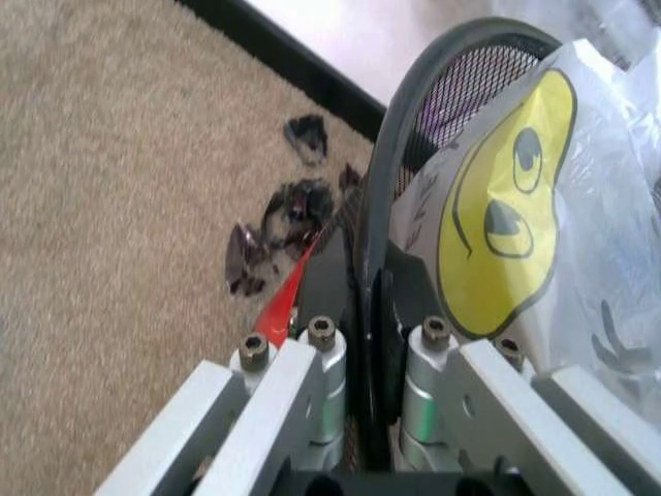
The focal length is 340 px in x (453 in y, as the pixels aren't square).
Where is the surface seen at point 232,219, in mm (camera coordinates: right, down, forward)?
(-109, -27, 379)

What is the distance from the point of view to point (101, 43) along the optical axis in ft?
1.205

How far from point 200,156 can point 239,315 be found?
5.70 inches

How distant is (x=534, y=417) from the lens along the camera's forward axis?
0.207 ft

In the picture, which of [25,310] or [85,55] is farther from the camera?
[85,55]

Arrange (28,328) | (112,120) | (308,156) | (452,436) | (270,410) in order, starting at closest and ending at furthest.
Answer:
(270,410), (452,436), (28,328), (112,120), (308,156)

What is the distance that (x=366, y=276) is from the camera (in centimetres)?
11.2

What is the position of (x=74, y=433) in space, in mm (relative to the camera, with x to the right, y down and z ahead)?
(-208, 111, 271)

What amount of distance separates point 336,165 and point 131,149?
24.3cm

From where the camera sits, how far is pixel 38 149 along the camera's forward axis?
316mm

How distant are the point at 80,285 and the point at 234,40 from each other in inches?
11.23

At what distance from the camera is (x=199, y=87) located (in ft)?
1.328

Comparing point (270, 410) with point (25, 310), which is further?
point (25, 310)

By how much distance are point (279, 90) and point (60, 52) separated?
23.8 centimetres

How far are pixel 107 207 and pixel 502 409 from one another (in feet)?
1.207

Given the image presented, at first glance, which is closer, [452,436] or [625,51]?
[452,436]

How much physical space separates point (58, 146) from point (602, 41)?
0.504 m

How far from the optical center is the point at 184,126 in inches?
15.10

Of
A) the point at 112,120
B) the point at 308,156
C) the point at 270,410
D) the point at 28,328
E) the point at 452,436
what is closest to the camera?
the point at 270,410

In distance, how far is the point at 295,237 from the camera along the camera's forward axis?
40.5 cm

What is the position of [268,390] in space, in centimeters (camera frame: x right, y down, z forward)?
(-1.3, 2.2, 7.1)

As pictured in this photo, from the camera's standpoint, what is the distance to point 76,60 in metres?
0.352

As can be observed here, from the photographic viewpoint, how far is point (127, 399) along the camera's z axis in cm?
29.2
